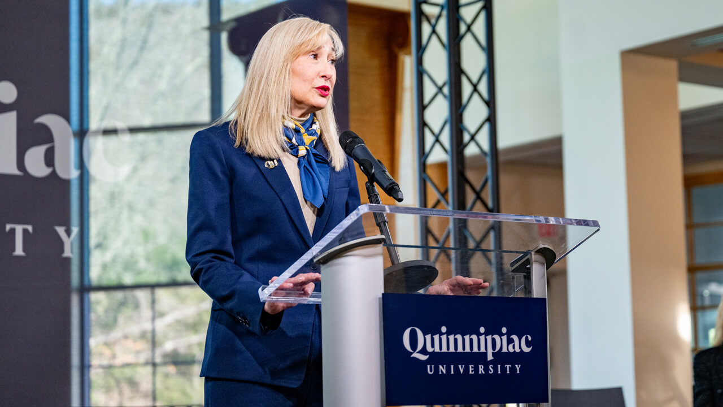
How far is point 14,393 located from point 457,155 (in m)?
3.14

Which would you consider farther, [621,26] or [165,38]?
[621,26]

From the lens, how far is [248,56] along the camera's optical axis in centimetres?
365

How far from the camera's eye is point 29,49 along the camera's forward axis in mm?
3041

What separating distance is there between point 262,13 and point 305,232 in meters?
2.21

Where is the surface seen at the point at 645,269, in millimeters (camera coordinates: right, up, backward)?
(2120, -496, -6008)

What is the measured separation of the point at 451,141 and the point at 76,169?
2673mm

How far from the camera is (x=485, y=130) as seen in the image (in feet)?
29.2

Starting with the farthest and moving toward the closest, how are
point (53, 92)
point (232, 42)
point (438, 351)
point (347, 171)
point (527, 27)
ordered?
point (527, 27), point (232, 42), point (53, 92), point (347, 171), point (438, 351)

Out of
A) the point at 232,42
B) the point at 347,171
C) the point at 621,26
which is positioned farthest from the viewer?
the point at 621,26

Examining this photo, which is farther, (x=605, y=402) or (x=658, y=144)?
(x=658, y=144)

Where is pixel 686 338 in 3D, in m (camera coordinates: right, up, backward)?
(2.50, -1.04, -6.20)

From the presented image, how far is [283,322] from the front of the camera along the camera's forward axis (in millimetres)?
1569

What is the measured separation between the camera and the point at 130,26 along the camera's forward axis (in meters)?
3.40

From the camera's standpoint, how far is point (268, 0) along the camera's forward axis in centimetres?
367

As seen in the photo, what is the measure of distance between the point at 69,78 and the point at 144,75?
36 cm

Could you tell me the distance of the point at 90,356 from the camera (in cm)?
319

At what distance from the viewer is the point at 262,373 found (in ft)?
5.05

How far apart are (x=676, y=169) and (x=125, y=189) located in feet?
14.9

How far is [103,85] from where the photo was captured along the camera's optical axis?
3324mm

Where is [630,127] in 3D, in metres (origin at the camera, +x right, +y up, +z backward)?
(2.02, 0.57, -6.04)

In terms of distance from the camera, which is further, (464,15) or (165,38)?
(464,15)

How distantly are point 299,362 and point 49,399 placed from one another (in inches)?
72.6
